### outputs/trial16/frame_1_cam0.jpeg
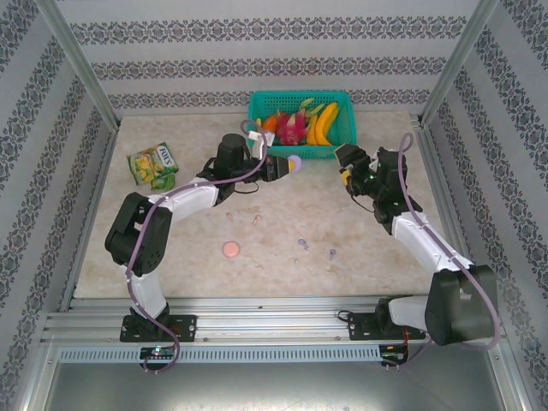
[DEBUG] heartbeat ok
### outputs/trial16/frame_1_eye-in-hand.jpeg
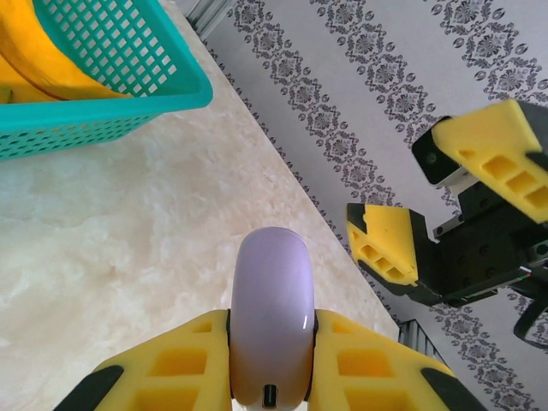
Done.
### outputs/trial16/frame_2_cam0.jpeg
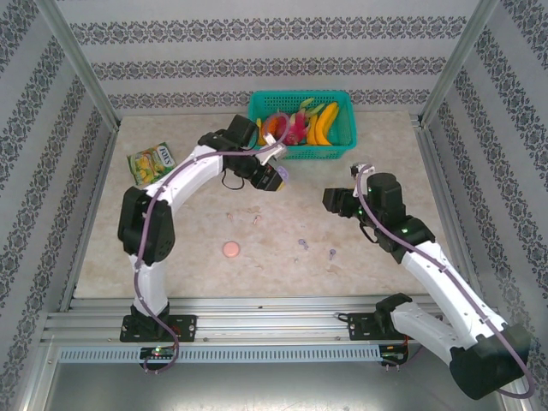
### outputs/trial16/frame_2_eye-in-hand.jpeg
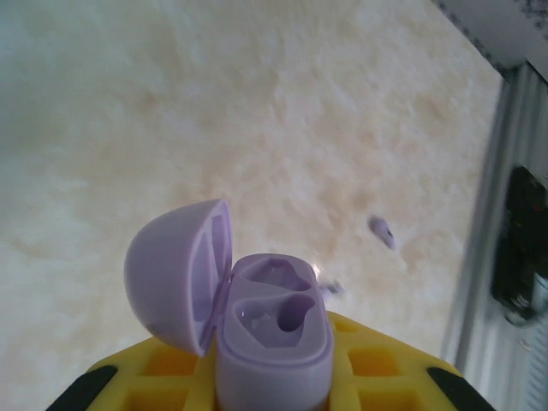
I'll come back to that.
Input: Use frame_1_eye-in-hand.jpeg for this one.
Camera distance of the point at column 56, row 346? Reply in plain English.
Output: 22 centimeters, roughly.
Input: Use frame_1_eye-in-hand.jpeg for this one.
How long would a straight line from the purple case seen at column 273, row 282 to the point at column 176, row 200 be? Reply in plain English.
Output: Best guess: 30 centimeters.
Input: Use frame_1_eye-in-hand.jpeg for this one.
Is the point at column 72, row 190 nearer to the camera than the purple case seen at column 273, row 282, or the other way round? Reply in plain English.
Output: the purple case seen at column 273, row 282
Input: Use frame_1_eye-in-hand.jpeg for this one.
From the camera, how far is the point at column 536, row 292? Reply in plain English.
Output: Estimated at 20 centimeters.
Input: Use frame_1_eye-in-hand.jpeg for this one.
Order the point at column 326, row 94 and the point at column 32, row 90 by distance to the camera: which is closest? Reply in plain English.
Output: Pretty sure it's the point at column 32, row 90.
